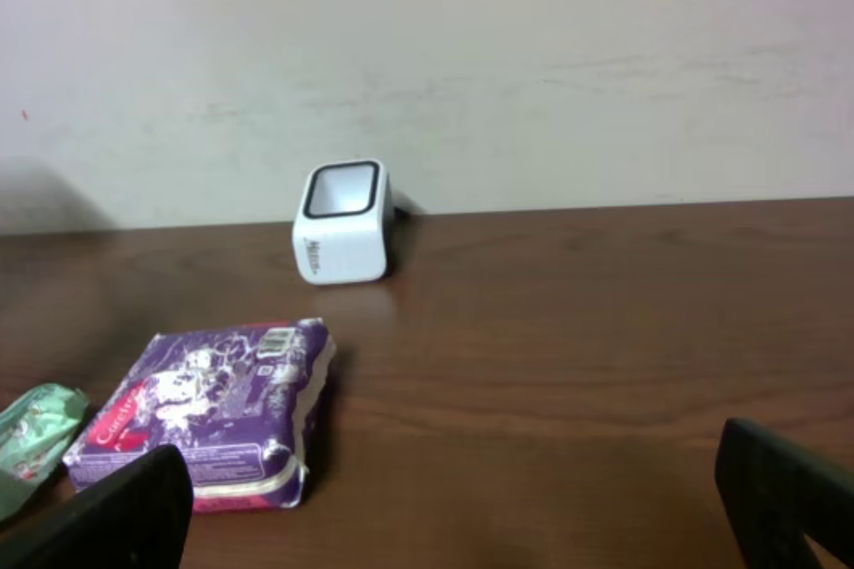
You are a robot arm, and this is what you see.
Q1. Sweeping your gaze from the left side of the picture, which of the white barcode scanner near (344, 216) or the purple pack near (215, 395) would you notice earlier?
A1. The purple pack

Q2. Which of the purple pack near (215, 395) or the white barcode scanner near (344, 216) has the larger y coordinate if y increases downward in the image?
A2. The purple pack

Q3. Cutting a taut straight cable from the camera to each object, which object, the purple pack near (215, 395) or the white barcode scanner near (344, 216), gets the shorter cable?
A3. The purple pack

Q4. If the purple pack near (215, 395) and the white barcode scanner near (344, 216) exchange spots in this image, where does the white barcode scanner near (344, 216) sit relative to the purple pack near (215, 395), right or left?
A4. Left

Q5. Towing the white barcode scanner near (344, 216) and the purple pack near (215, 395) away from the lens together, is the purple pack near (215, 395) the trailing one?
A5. Yes

